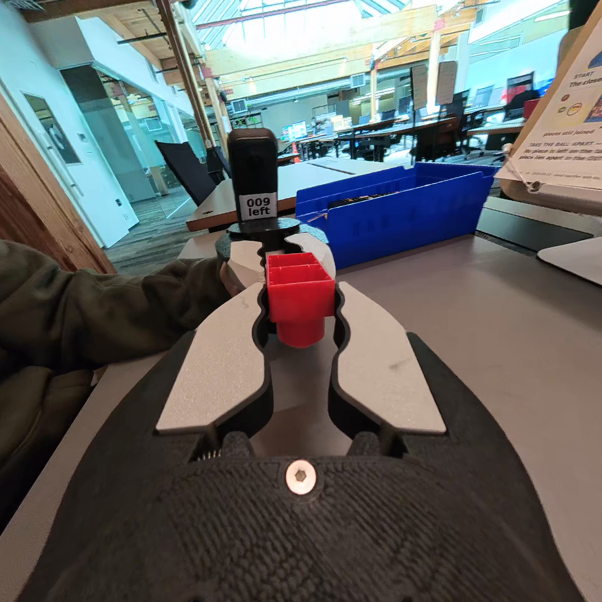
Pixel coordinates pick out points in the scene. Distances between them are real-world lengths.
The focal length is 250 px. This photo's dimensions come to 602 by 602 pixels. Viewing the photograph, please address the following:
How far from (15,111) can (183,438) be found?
4.94 meters

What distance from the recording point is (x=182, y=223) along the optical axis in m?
4.43

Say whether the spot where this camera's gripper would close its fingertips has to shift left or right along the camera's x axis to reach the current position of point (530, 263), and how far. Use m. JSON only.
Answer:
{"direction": "right", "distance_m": 0.307}

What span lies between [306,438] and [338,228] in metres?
0.28

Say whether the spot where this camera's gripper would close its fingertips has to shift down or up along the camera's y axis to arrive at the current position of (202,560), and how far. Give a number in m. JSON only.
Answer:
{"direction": "down", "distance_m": 0.049}

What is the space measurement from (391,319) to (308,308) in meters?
0.04

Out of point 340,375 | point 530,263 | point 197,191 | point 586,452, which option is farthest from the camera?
point 197,191

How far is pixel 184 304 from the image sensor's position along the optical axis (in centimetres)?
31.9

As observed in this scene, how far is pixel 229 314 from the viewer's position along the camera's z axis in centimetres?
10.2

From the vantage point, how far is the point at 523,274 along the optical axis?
32.1cm

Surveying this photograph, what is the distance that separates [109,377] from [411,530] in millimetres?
356

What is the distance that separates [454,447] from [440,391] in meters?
0.02

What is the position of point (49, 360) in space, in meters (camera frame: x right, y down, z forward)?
(-0.302, 0.072, 0.303)

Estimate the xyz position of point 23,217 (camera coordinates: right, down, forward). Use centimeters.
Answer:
(-70.1, -21.2, 63.7)

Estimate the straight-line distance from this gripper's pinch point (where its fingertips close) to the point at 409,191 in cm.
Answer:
31.0

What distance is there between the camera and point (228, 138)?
0.22m

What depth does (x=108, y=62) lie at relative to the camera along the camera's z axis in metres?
4.01

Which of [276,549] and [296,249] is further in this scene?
[296,249]

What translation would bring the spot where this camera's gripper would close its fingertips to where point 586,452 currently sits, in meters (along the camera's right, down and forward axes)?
(0.178, 0.103, 0.013)

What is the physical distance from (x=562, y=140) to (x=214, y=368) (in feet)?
1.30

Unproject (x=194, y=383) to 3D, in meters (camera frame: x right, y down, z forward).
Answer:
(-0.031, 0.024, 0.073)

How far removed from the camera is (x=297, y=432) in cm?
20.2

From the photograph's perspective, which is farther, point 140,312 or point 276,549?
point 140,312

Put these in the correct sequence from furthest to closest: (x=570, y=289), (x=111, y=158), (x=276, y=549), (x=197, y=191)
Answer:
(x=111, y=158), (x=197, y=191), (x=570, y=289), (x=276, y=549)

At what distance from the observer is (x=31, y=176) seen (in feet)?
2.16

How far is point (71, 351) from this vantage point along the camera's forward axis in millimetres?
313
